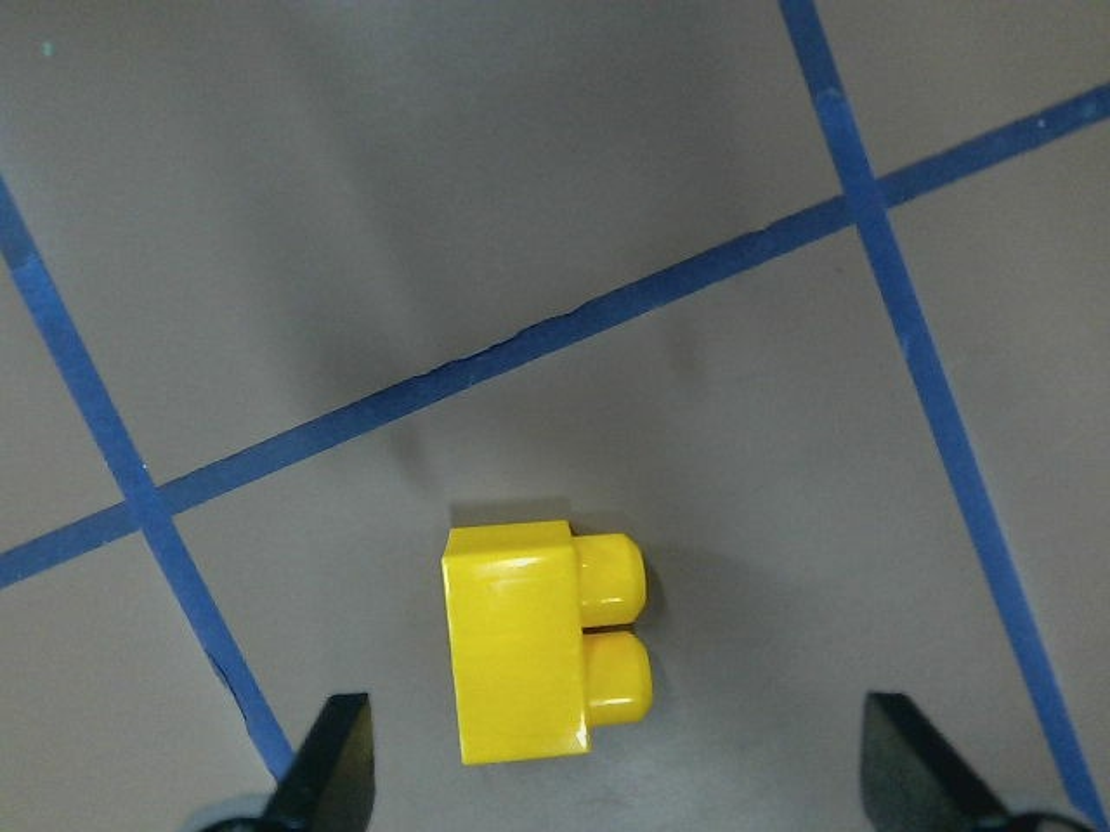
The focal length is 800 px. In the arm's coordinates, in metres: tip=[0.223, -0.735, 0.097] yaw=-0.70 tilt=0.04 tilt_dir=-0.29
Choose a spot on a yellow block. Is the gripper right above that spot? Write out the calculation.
Yellow block: pixel (522, 643)
Where the gripper would land: (597, 601)
Gap right in the picture ~ -0.021 m
Gap up in the picture ~ -0.010 m
Picture right, in the arm's axes = (cos(yaw), sin(yaw)) = (cos(-0.70), sin(-0.70)) = (0.765, -0.644)
Picture up, in the arm's axes = (-sin(yaw), cos(yaw)) = (0.644, 0.765)
Move = gap right * picture right + gap up * picture up = -0.021 * (0.765, -0.644) + (-0.010) * (0.644, 0.765) = (-0.023, 0.006) m
New position = tip + move = (0.223, -0.735) + (-0.023, 0.006) = (0.200, -0.729) m
Length of the move = sqrt((-0.023)**2 + 0.006**2) = 0.024 m
Lined up (within 0.02 m)? 0.024 >= 0.02, so no
